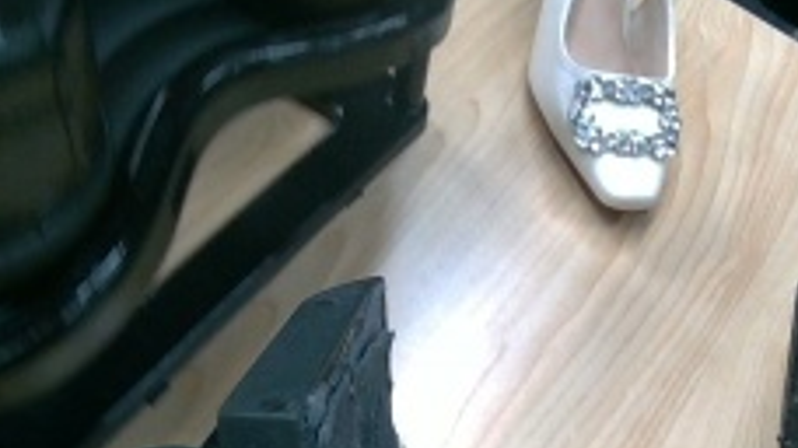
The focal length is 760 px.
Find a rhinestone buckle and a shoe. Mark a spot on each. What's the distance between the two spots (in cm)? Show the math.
Rhinestone buckle: at (621, 89), depth ≈ 38.5 cm
Shoe: at (603, 33), depth ≈ 43.6 cm
Difference across the image ≈ 4.8 cm
Depth difference = 43.6 - 38.5 = 5.1 cm
Total distance = sqrt(difference across the image^2 + depth difference^2) = sqrt(4.8^2 + 5.1^2) = 7.0 cm
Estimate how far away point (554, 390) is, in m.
0.342
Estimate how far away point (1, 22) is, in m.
0.149
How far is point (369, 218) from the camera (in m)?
0.365
